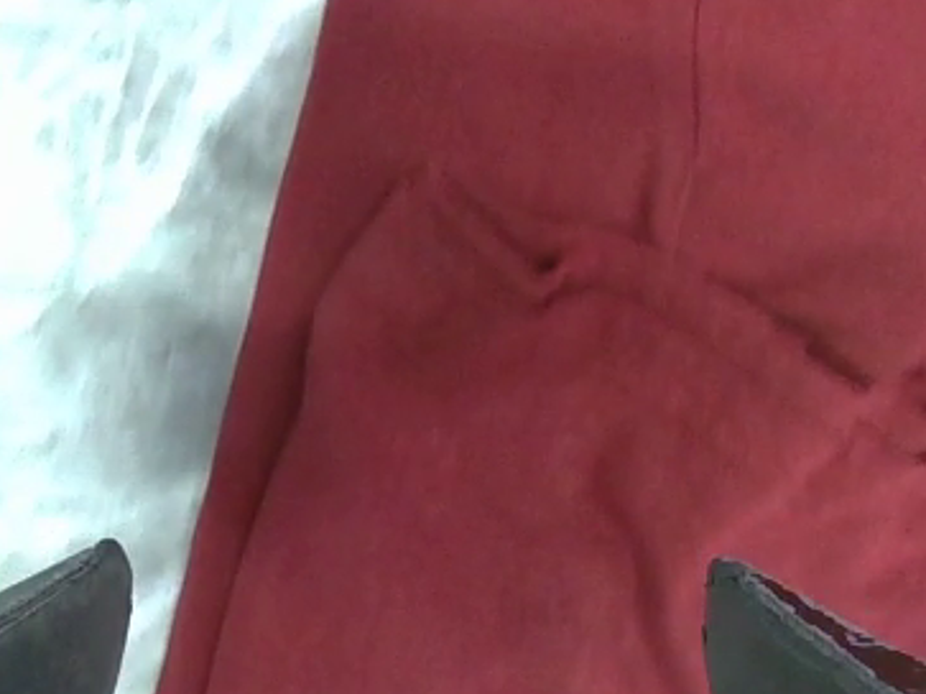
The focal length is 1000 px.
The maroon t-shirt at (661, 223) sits 11.5 cm from the gripper's fingertips.
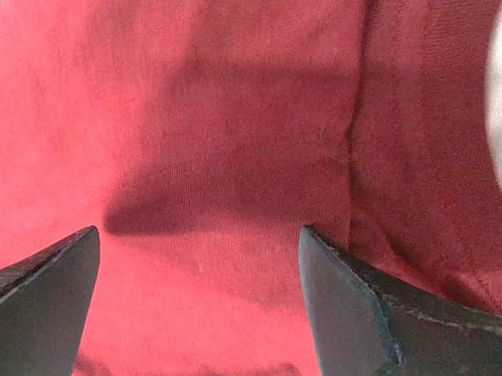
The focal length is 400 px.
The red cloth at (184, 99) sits 5.2 cm from the gripper's fingertips.
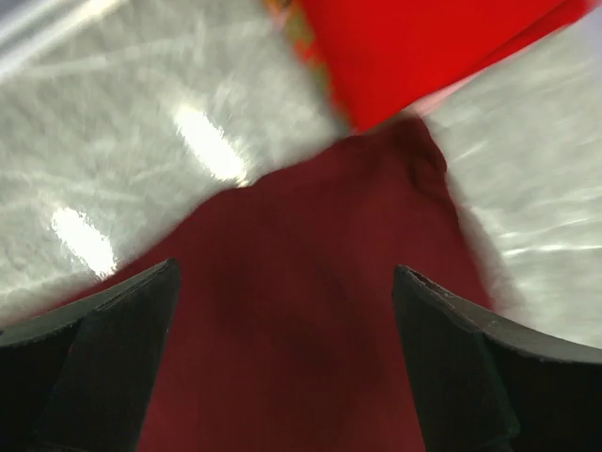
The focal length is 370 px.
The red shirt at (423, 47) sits 16.7 cm from the gripper's fingertips.
